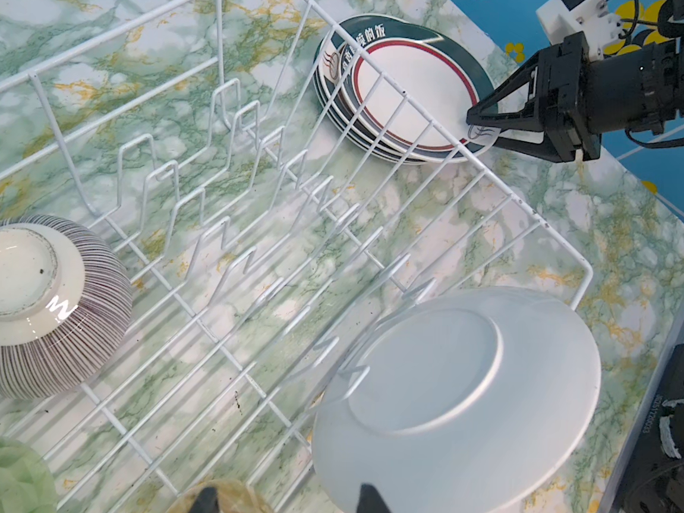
Q1. How far away does the white plate near x=461, y=419 sit from the point where this was shot?
A1. 20.1 cm

Q2. How much reach is still needed along the approach axis to get level with the bowl near x=33, y=286?
A2. 13.4 cm

Q3. distance left right from fingers to the white plate near x=461, y=419?
A3. right by 9.0 cm

